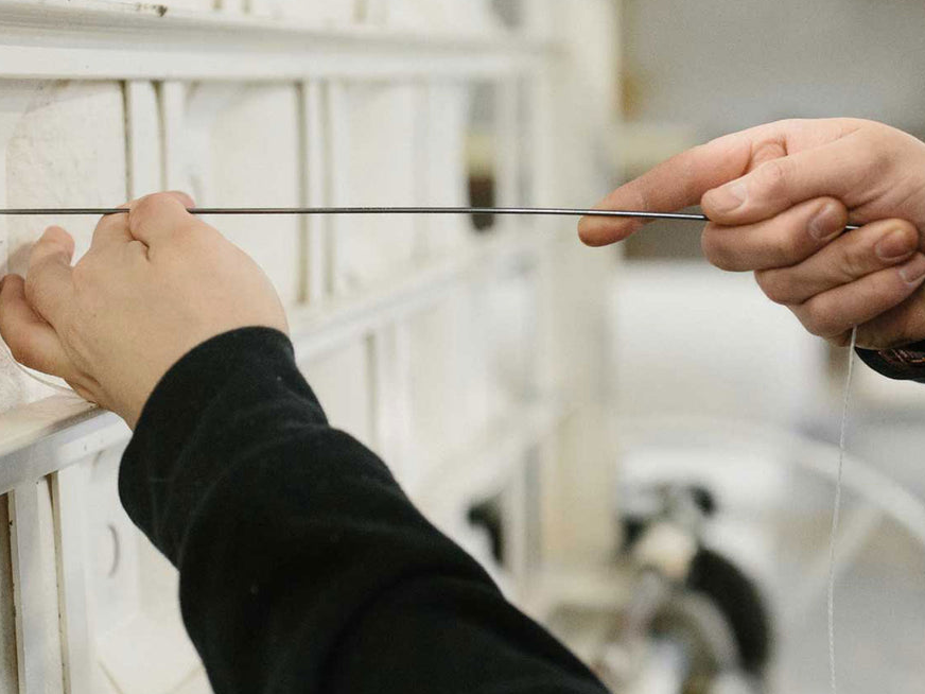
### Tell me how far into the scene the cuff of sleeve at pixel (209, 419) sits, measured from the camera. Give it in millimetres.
659 millimetres.

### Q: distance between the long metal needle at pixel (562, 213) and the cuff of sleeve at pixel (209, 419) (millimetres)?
167 millimetres.

